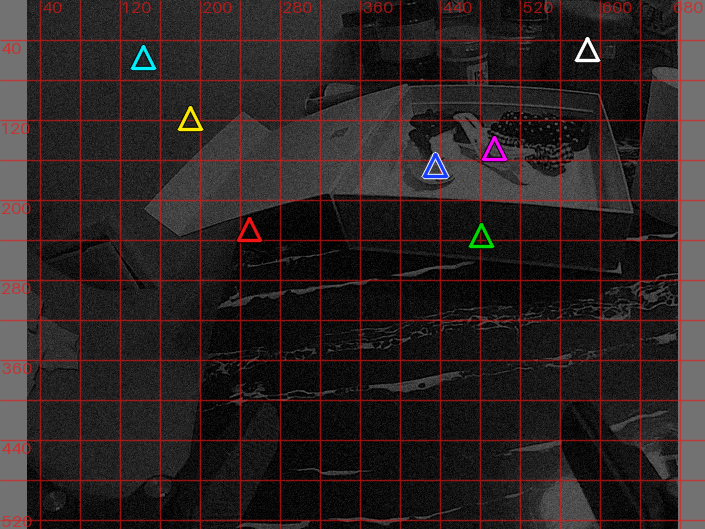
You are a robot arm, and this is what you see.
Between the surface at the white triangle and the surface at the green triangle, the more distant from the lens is the surface at the white triangle.
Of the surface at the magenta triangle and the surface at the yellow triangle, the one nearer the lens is the surface at the magenta triangle.
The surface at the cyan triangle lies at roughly 52.0 cm from the camera.
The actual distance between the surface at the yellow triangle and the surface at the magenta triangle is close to 48.3 cm.
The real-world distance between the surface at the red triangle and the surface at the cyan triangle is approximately 39.0 cm.
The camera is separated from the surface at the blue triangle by 37.6 cm.
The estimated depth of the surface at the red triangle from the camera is 40.0 cm.
